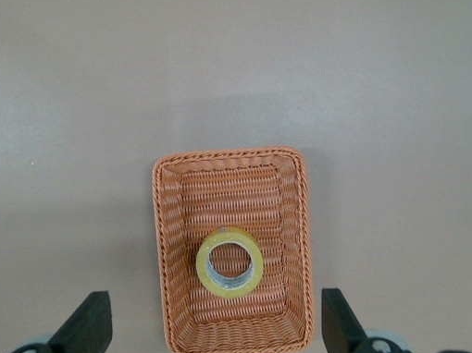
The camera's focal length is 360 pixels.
Question: Would the gripper need to open wider for the basket located at (253, 189) than for the tape?
1: yes 2: no
Answer: 1

Question: If you wanted to hide one of these under the other, which would go underneath, the basket located at (253, 189) or the tape?
1: the tape 2: the basket
Answer: 1

